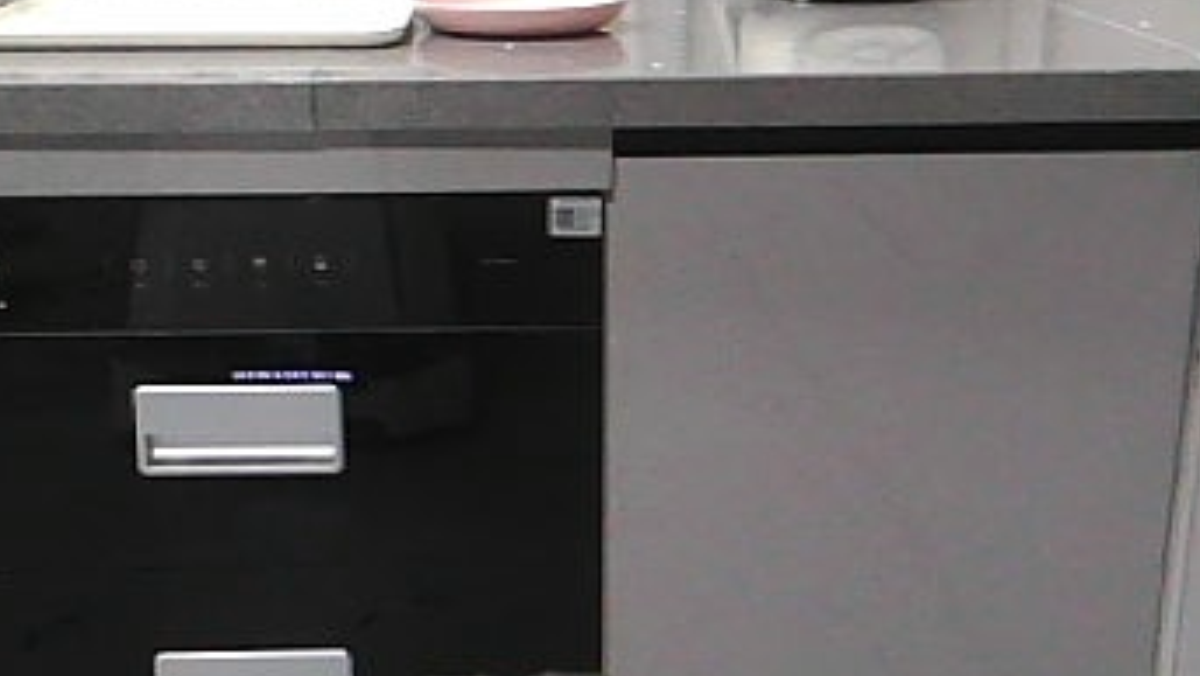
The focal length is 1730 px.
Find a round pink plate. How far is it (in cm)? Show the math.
Location: (467, 8)
Edges: (418, 10), (620, 10)
Apparent size = 620 - 418 = 202 px
Physical size ≈ 17.8 cm
Depth = focal length · physical size / apparent size = 1730 · 17.8 / 202 = 152.4 cm
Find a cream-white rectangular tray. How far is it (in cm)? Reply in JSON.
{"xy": [110, 15], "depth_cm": 157.3}
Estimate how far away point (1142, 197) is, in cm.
134.2
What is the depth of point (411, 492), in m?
1.419
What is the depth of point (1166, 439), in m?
1.408
